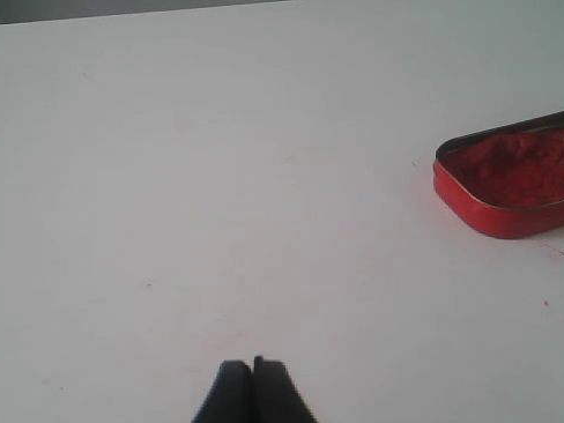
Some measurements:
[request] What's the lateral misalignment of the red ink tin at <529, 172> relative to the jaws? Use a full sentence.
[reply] Compared with the fingertips, the red ink tin at <529, 172> sits off to the side by 20.5 centimetres right.
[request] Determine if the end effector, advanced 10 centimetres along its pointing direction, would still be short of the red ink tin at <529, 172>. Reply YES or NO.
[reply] YES
